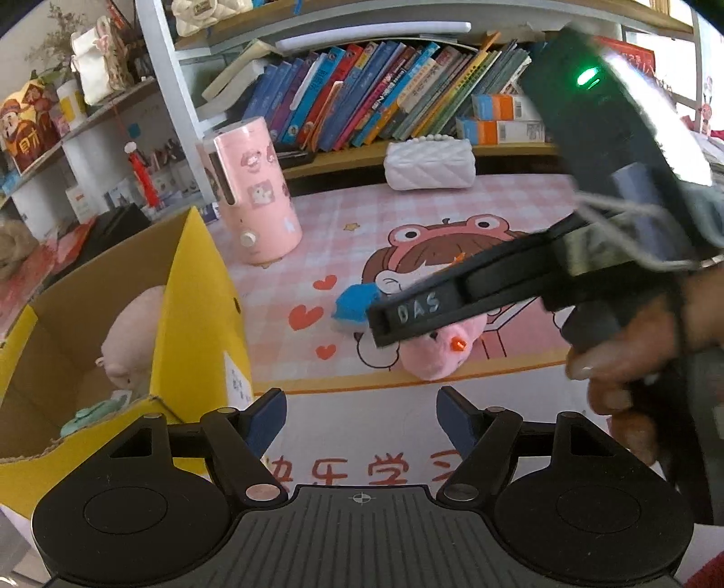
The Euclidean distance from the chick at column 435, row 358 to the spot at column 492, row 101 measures 432 millimeters.
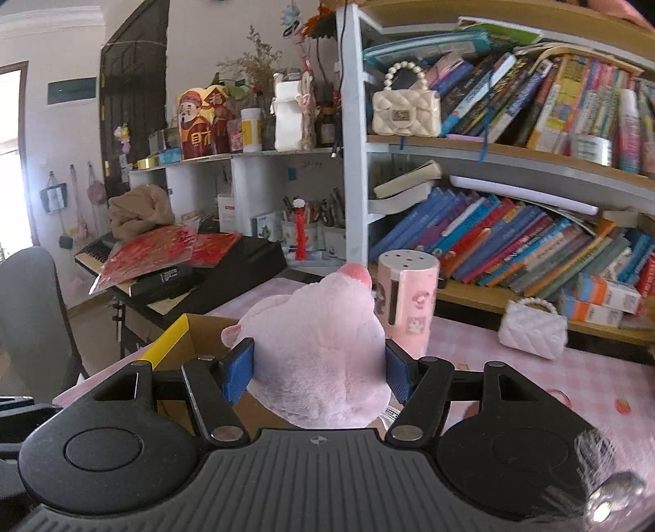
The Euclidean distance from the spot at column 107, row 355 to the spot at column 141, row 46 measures 1924 millimeters.
